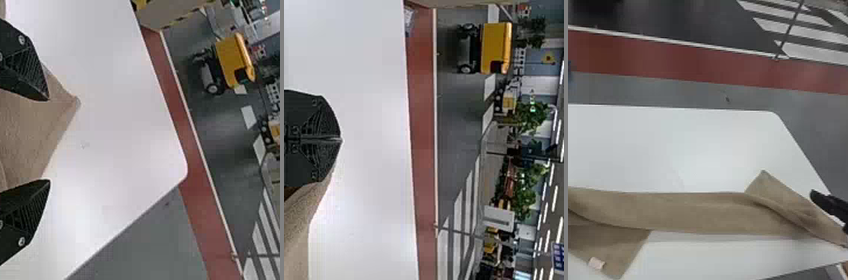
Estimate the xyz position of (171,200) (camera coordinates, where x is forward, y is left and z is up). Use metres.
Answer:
(2.159, -0.263, -0.512)

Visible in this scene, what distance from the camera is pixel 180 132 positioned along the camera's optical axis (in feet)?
9.177

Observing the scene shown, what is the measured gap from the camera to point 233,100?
5870 millimetres

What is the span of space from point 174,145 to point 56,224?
0.367m

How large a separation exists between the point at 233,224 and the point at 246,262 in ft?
1.712

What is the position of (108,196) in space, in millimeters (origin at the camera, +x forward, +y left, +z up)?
(376, 46, -84)

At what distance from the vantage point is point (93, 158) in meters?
0.374

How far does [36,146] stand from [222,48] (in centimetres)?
405.4

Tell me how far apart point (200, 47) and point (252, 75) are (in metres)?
1.304

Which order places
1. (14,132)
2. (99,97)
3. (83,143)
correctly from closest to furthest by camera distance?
(14,132), (83,143), (99,97)

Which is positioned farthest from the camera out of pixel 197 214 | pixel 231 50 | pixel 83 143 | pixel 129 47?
pixel 231 50

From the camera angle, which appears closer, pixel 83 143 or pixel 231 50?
pixel 83 143

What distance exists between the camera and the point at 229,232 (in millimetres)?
3155

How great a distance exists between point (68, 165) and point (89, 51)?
21.5 centimetres

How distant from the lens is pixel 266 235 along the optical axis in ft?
14.922

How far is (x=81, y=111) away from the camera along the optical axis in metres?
0.381

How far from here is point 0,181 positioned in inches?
9.81

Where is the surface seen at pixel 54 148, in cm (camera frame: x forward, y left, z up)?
(31.8, 10.8, -1.1)

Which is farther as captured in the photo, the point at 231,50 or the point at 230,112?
the point at 230,112

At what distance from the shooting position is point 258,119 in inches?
323.58

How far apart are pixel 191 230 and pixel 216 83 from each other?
245.9 cm

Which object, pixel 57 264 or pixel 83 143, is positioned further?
pixel 83 143

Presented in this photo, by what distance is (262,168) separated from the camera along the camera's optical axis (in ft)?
20.225
